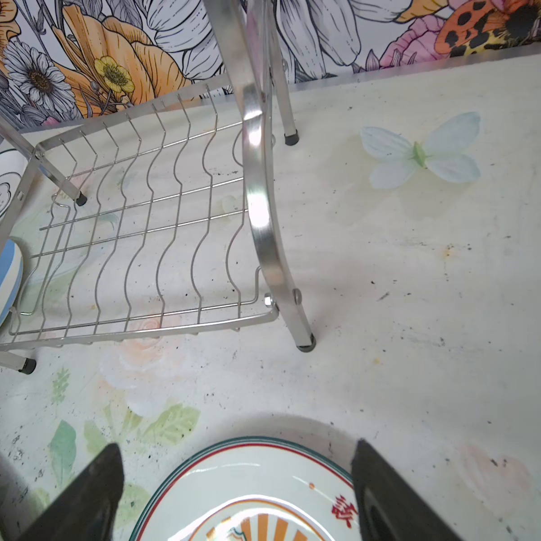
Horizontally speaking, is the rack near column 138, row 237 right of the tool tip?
no

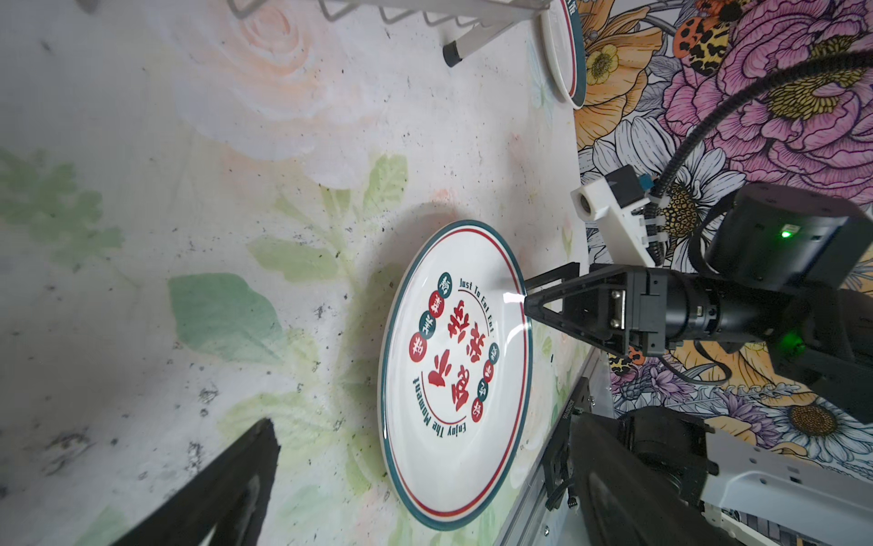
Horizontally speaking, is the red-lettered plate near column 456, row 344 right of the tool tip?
yes

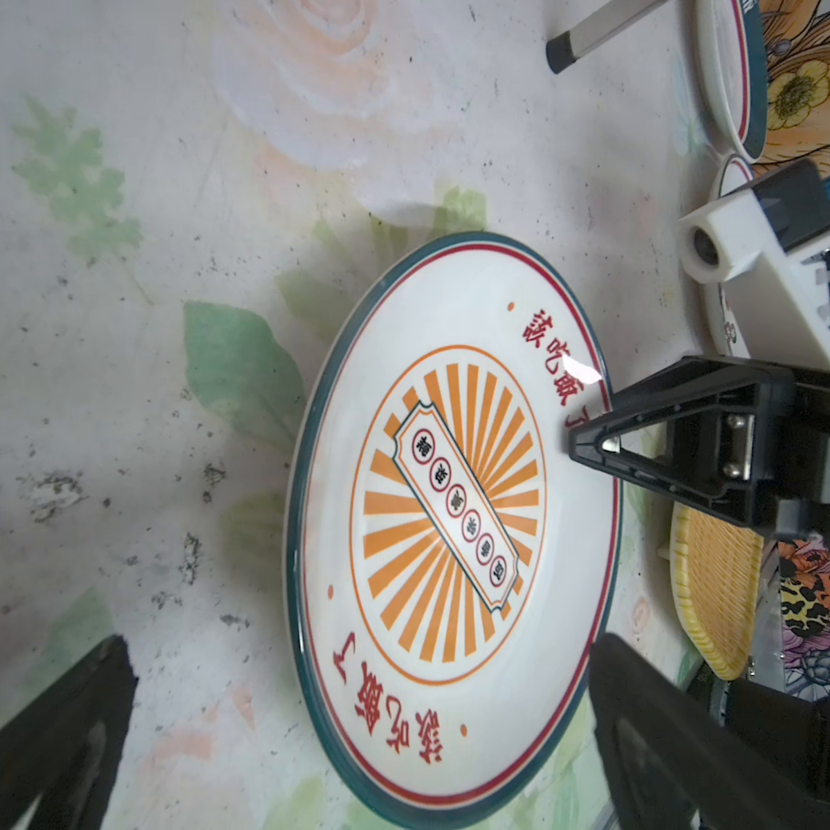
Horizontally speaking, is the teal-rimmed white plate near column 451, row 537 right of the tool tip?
yes

